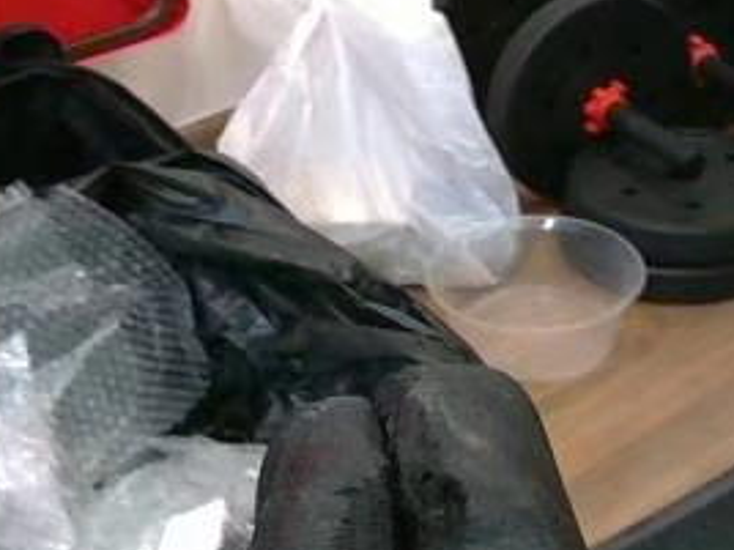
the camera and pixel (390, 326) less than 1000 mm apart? Yes.
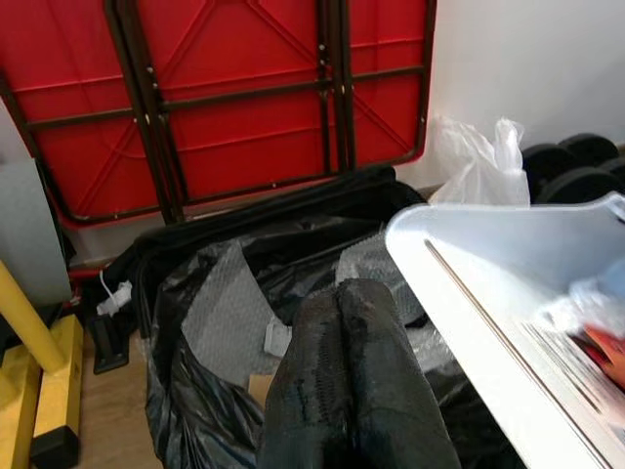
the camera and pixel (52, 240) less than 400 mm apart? No.
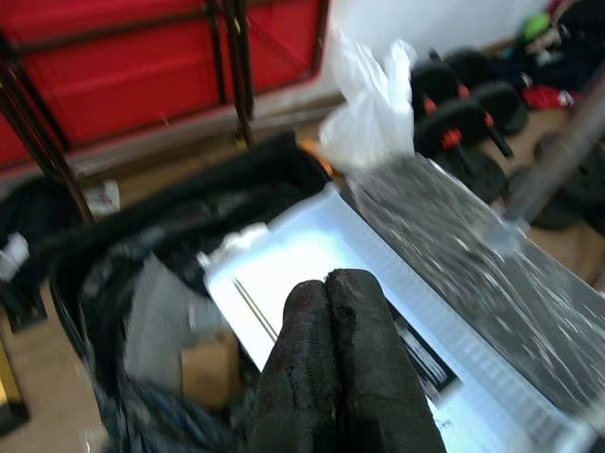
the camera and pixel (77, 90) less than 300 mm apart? No.
